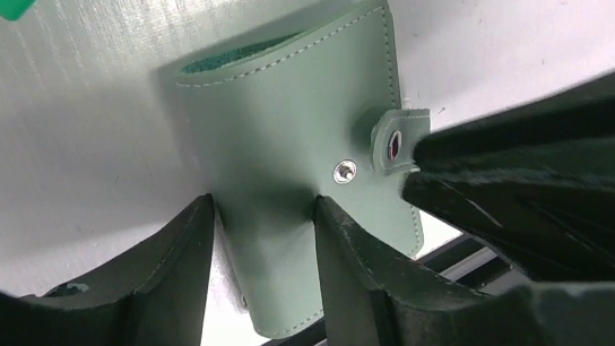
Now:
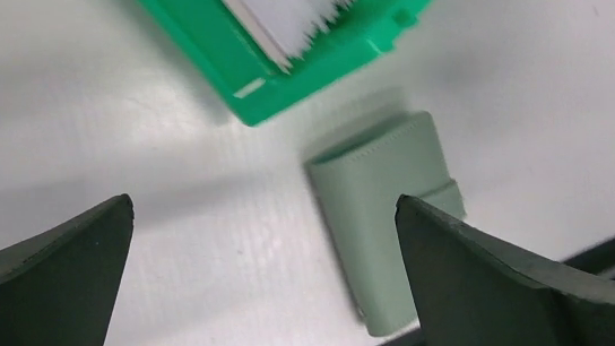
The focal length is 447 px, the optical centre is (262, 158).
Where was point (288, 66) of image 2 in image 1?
out of view
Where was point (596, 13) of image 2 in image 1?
out of view
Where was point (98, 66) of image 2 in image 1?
out of view
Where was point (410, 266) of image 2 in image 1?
on the gripper
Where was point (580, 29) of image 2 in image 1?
out of view
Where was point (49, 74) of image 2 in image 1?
out of view
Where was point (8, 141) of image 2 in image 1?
out of view
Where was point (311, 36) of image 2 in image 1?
out of view
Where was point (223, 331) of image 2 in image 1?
hidden
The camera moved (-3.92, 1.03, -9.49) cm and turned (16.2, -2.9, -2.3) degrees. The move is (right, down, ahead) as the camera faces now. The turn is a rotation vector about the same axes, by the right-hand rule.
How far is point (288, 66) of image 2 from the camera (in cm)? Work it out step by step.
In image 1: out of view, so can't triangulate
Depth by eye ≈ 17.0 cm
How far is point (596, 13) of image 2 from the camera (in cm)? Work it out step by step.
In image 1: out of view, so can't triangulate
Depth by eye ≈ 30.0 cm
